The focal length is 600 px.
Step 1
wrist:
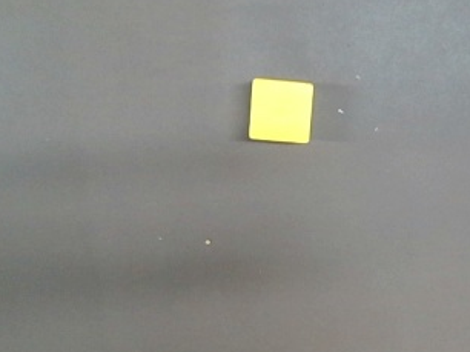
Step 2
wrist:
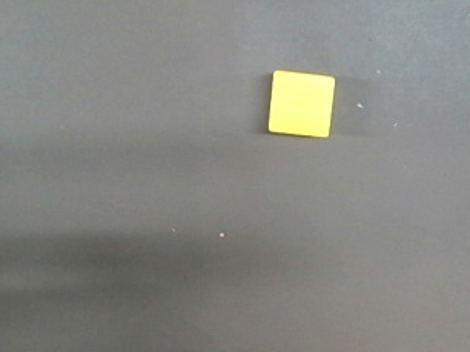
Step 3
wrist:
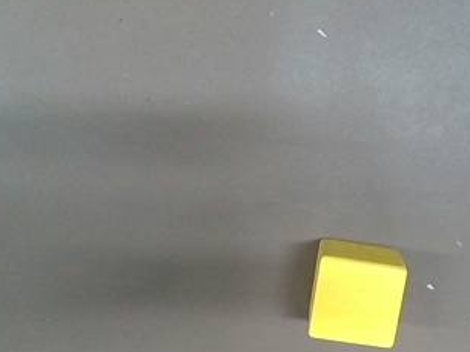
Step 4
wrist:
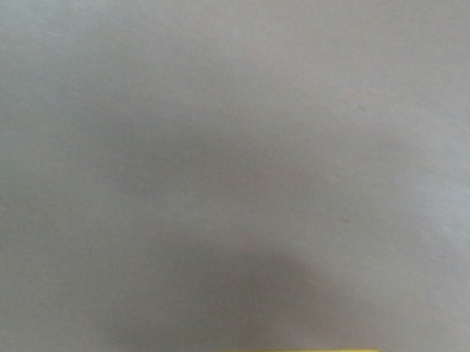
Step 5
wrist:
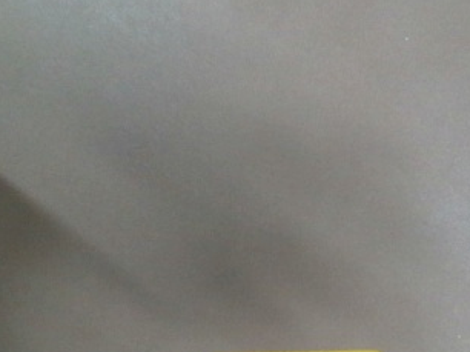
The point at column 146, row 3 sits 0.325 m from the camera.
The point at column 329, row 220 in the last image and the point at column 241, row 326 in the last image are 0.072 m apart.
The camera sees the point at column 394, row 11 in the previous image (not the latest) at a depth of 0.249 m.
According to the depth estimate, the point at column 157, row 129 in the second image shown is 0.550 m from the camera.
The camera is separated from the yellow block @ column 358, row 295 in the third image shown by 0.322 m.
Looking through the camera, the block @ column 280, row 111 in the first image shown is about 0.490 m away.
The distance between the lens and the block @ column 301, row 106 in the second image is 0.483 m.
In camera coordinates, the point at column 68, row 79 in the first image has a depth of 0.559 m.
